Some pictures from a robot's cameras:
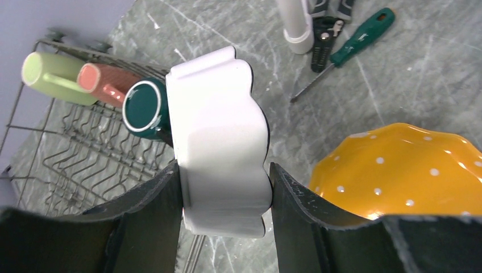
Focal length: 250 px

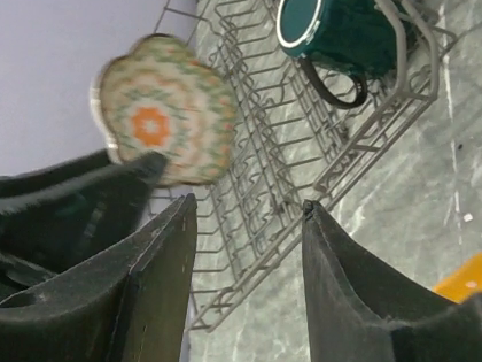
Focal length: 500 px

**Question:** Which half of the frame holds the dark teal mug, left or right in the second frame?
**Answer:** right

